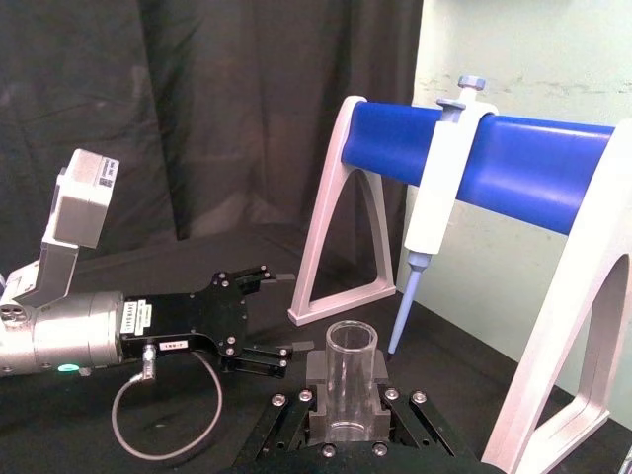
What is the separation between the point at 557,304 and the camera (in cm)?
24.2

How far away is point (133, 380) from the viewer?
0.930 feet

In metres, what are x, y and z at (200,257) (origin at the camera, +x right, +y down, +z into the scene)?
(-0.201, 0.034, 0.684)

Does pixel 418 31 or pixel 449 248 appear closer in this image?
pixel 418 31

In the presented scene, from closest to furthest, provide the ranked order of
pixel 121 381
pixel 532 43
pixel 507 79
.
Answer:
1. pixel 121 381
2. pixel 532 43
3. pixel 507 79

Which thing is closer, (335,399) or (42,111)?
(335,399)

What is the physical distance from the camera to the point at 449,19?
2.370 feet

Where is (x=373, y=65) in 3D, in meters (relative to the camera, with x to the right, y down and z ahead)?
(0.111, -0.328, 0.736)

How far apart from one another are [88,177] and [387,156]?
0.264m

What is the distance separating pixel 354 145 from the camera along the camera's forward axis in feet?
1.398

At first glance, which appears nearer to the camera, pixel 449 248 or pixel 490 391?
pixel 490 391

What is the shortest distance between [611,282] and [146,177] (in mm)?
649

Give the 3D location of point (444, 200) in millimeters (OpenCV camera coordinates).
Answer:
(100, -29, 301)

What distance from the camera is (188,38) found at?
62.3 centimetres

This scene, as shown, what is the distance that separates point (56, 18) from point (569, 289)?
2.194 ft

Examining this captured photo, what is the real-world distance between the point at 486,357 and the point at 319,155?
50.1 cm

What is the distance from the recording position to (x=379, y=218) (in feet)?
1.672

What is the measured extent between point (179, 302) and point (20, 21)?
47.1 cm

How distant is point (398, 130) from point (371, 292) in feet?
0.863

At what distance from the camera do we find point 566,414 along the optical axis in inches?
13.92

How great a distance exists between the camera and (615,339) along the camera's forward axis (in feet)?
0.979

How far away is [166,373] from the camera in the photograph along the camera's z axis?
0.413 m

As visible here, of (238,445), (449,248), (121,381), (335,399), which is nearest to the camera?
(335,399)
